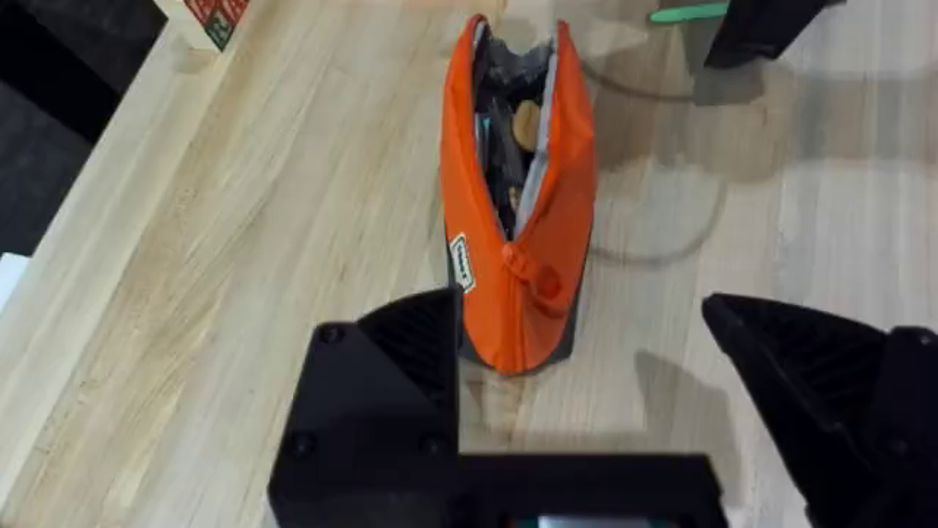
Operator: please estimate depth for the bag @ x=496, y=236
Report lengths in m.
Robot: 0.282m
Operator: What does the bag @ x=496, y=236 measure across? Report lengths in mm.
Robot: 91mm
